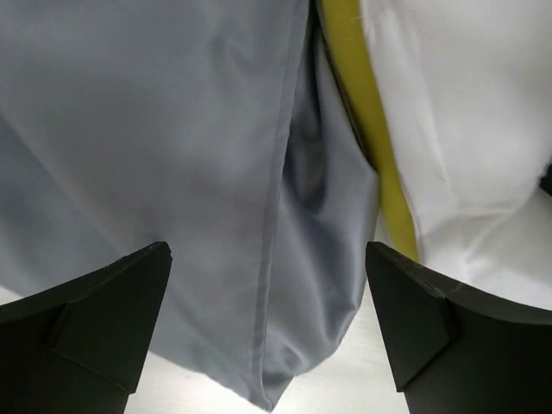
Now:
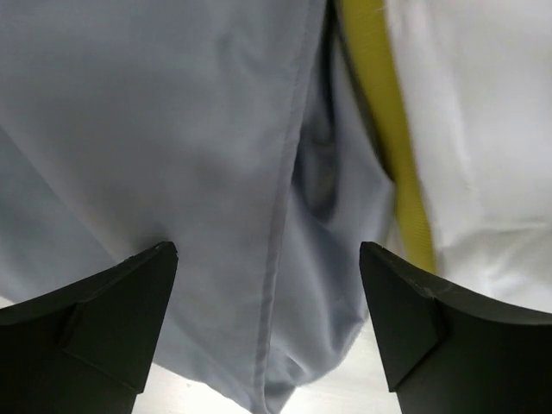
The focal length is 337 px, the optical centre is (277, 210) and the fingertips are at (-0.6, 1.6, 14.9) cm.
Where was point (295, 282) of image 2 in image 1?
[288, 270]
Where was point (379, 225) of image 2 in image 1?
[366, 214]
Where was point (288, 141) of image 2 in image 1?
[278, 137]
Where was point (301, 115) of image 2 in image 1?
[290, 112]
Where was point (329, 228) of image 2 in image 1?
[319, 218]
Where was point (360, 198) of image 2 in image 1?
[347, 189]
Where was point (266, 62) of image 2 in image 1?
[257, 63]
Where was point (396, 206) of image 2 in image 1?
[380, 196]
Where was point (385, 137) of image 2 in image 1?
[368, 132]
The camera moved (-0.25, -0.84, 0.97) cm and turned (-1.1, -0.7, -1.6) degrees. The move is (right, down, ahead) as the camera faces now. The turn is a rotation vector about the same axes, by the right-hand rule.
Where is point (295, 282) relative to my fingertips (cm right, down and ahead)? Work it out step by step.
Match in image 1: (288, 270)
Lens distortion: small
With the camera's turn undone = (288, 270) rotated by (1.1, 0.7, 1.6) degrees = (290, 264)
Shift in y = 264 - 282 = -18 px
Pixels from centre = 264 - 210 = 54 px
Depth = (focal length · move down - pixels from centre · move ahead) / shift = (337 · (-0.84) - 54 · 0.97) / (-18) = (-283.08 - 52.38) / (-18) = -335.46 / (-18) = 18.6 cm
Right of the camera = (x - centre x) · depth / focal length = (295 - 277) · 18.6 / 337 = 1.0 cm
Down from the camera = (y - centre y) · depth / focal length = (282 - 210) · 18.6 / 337 = 4.0 cm
From the fingertips = (right, down, depth) - fingertips = (1.0, 4.0, 18.6) - (-0.6, 1.6, 14.9) = (1.6, 2.4, 3.7) cm
Between the fingers? no
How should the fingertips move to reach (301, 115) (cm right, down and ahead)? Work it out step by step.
Match in image 1: (290, 112)
Lens distortion: small, but the point shifts too little to triangulate reliably
Depth by eye ≈ 15.0 cm
Right of the camera = (x - centre x) · depth / focal length = (301 - 277) · 15.0 / 337 = 1.1 cm
Down from the camera = (y - centre y) · depth / focal length = (115 - 210) · 15.0 / 337 = -4.2 cm
From the fingertips = (right, down, depth) - fingertips = (1.1, -4.2, 15.0) - (-0.6, 1.6, 14.9) = (1.7, -5.8, 0.1) cm
Between the fingers? no
